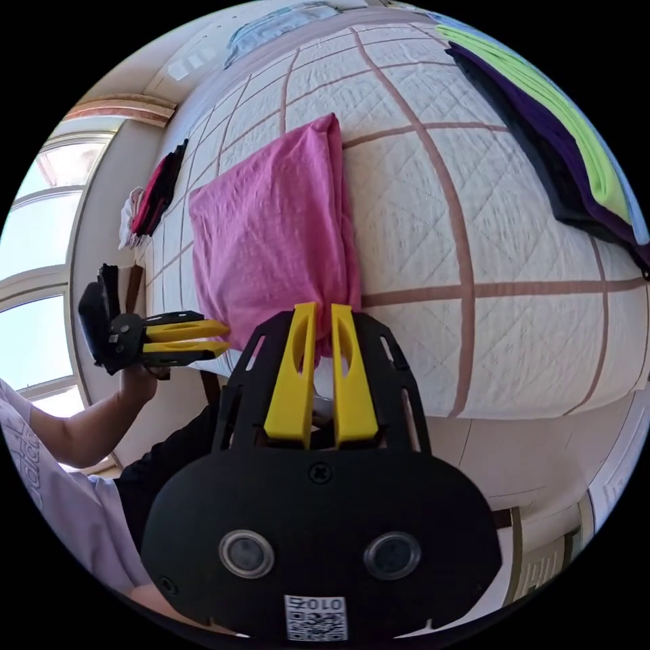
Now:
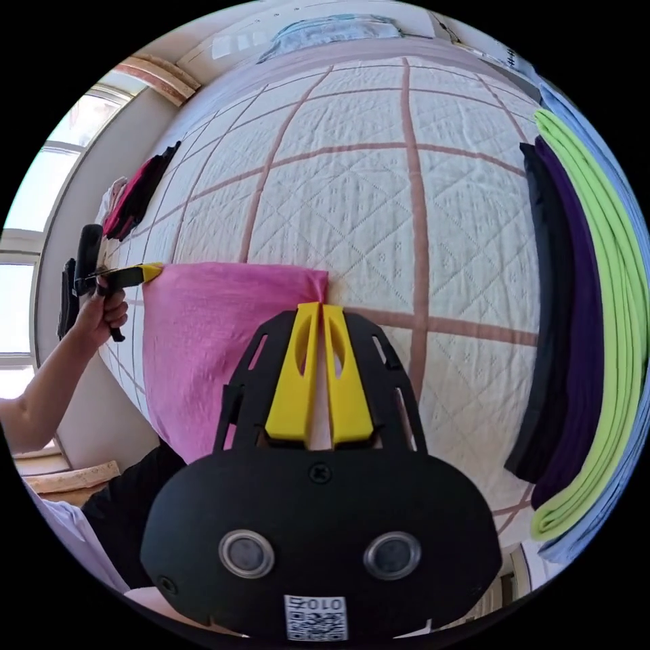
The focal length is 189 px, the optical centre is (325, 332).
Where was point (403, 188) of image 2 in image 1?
[378, 85]
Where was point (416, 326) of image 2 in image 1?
[416, 130]
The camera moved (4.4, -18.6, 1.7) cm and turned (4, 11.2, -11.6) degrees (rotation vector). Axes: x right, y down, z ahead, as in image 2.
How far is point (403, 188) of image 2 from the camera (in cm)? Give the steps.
Same point in image 1: (378, 85)
Lens distortion: too large to triangulate
Depth by eye ≈ 13.7 cm
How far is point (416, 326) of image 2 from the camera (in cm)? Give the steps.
Same point in image 1: (416, 130)
Lens distortion: too large to triangulate
Depth by eye ≈ 13.8 cm
